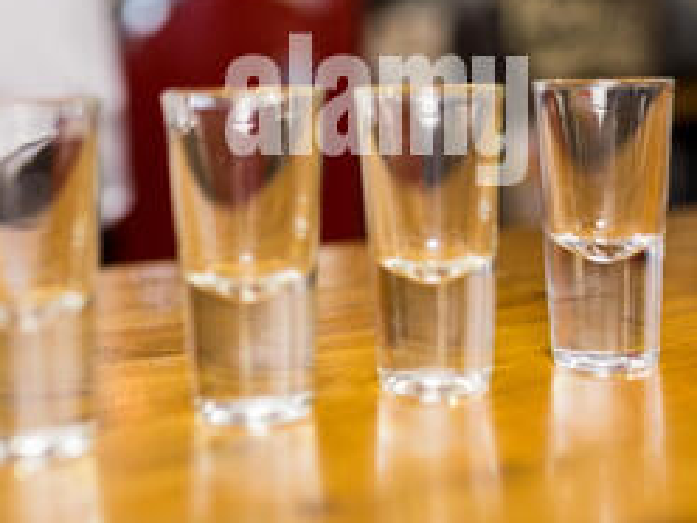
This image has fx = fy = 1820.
Prompt: how far is the glass base at (35,445) from the glass rim at (15,105) in real life
Reply in plain English.
Response: Taking depth into account, the glass rim at (15,105) and the glass base at (35,445) are 3.6 in apart.

Prompt: Compute the depth of the glass base at (35,445) in camera coordinates. Reply in plain English.
Response: The glass base at (35,445) has a depth from the camera of 19.0 in.

